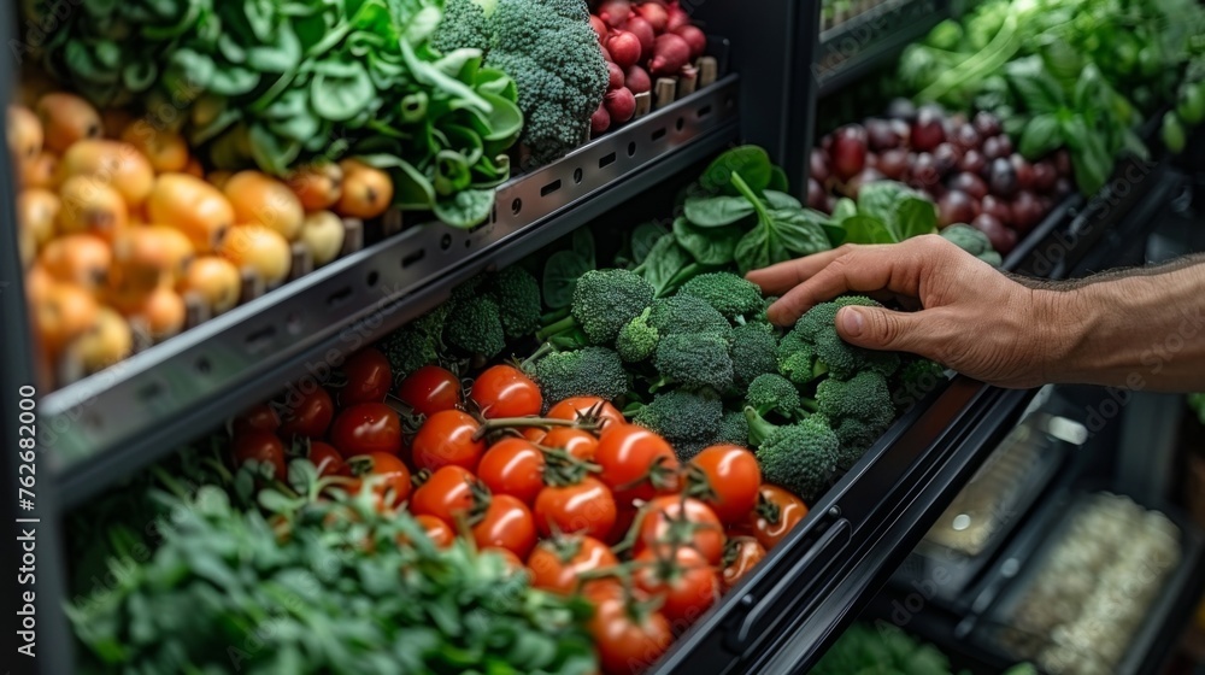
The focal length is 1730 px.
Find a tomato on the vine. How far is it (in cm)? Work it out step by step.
Pixel: (568, 562)
Endpoints: (532, 571), (610, 551)
Size in the image = √((610 − 532)² + (571 − 551)²) = 81 px
Actual size ≈ 4.4 cm
Distance = focal length × actual size ÷ size in the image = 1730 × 4.4 ÷ 81 = 94.0 cm
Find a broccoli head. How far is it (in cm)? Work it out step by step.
Pixel: (839, 347)
Endpoints: (804, 315), (888, 376)
Size in the image = √((888 − 804)² + (376 − 315)²) = 104 px
Actual size ≈ 6.9 cm
Distance = focal length × actual size ÷ size in the image = 1730 × 6.9 ÷ 104 = 114.8 cm
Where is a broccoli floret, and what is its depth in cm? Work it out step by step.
Pixel: (604, 305)
Endpoints: (540, 339), (647, 282)
Size in the image = √((647 − 540)² + (339 − 282)²) = 121 px
Actual size ≈ 8.0 cm
Distance = focal length × actual size ÷ size in the image = 1730 × 8.0 ÷ 121 = 114.4 cm
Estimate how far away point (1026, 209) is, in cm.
151.2
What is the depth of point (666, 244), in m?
1.243
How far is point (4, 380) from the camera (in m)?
0.786
